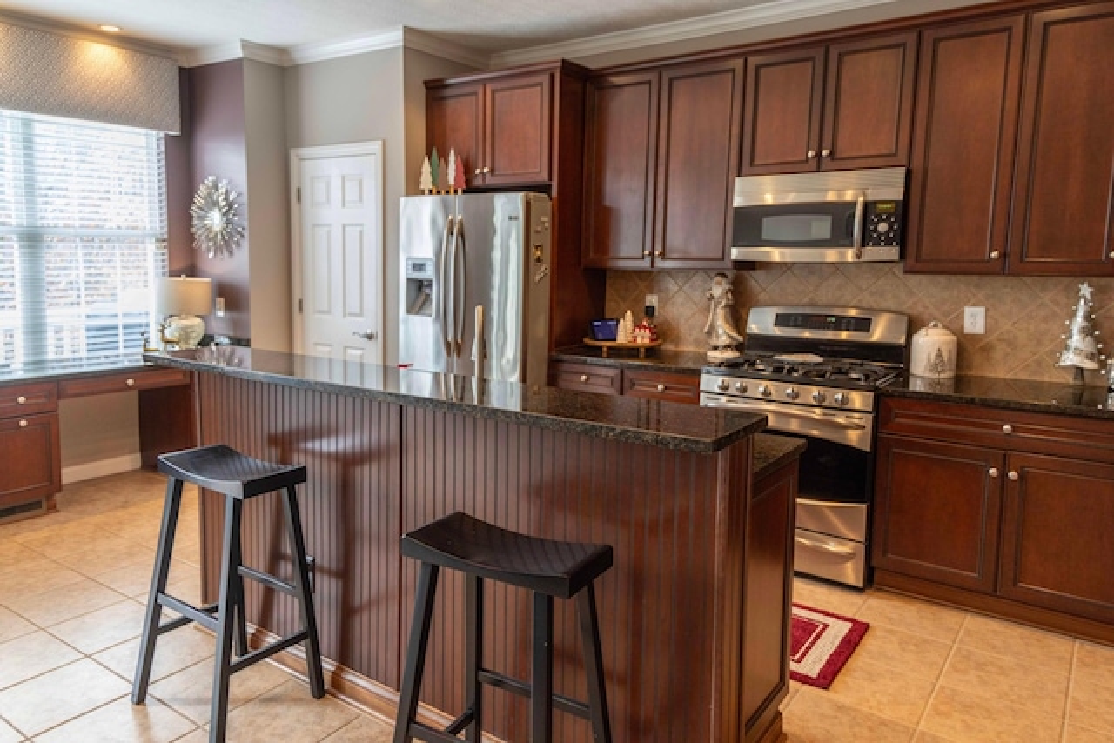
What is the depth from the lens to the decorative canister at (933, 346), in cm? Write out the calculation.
Edges: (934, 320), (934, 379)
Physical span across the line of sight ≈ 26.5 cm
Apparent span = 379 - 320 = 59 px
Focal length ≈ 800 px
Depth = focal length × physical span / apparent span = 800 × 26.5 / 59 = 359.3 cm
